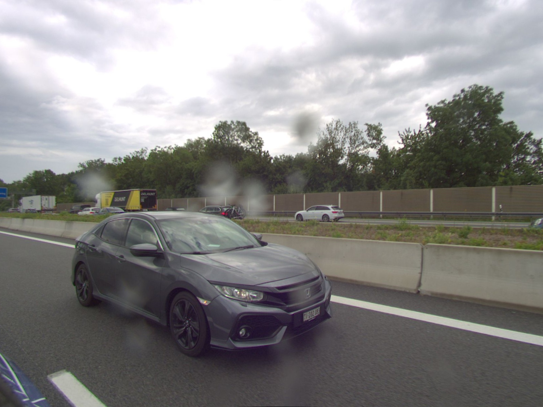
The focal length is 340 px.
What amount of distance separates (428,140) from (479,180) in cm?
610

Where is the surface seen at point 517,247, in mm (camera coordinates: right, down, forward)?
(3995, 698, 5417)

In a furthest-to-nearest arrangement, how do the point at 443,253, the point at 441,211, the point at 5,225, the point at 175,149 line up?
the point at 175,149 > the point at 441,211 > the point at 5,225 > the point at 443,253

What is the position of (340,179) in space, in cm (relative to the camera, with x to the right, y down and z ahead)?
(1008, -340, 4917)

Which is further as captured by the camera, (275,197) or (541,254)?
(275,197)

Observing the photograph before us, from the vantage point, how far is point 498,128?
3099 centimetres

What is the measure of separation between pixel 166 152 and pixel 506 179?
56.3 meters

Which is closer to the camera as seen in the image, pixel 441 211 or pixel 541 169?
pixel 441 211

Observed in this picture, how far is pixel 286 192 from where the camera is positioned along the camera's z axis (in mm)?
47599

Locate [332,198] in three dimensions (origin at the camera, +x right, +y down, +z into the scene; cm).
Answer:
(704, -61, 3865)

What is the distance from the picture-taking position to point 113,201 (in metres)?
54.7

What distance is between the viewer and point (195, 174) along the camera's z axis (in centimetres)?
6030

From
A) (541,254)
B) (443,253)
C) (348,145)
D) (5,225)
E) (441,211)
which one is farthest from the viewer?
(348,145)

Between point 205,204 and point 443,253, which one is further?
point 205,204

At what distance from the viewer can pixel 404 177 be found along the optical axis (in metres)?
38.3

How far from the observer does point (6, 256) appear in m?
11.0

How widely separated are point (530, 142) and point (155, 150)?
2363 inches

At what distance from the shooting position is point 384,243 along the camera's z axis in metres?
6.12

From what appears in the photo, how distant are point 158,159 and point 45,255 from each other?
61.1 meters

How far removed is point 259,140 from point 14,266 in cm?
5173

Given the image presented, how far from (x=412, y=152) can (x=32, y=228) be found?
3709cm

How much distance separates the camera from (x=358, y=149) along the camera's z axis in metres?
45.9

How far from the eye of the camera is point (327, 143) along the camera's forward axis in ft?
159
